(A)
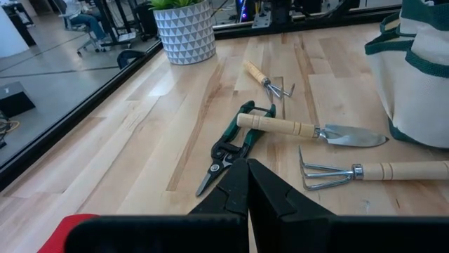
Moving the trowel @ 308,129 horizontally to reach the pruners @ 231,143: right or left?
left

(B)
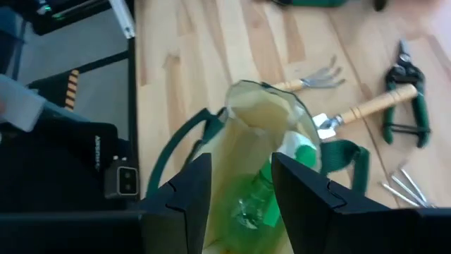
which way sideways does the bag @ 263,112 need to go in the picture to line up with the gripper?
left

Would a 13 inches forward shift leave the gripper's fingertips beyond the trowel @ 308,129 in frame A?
yes

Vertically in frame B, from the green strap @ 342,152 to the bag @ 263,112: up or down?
up

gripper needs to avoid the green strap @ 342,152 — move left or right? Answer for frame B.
left

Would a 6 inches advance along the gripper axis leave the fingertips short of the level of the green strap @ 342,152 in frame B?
no

